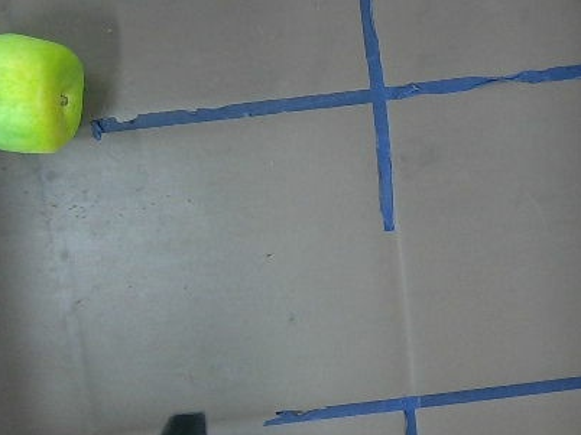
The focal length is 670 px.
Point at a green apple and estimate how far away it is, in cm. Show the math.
Location: (16, 85)
Endpoints: (8, 149), (24, 36)
Span in pixels = sqrt((24 - 8)**2 + (149 - 36)**2) = 114 px
Actual span ~ 7.2 cm
Depth = focal length * actual span / span in pixels = 670 * 7.2 / 114 = 42.3 cm
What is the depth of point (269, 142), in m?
0.488
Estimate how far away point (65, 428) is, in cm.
51.5
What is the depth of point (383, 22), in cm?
47.8
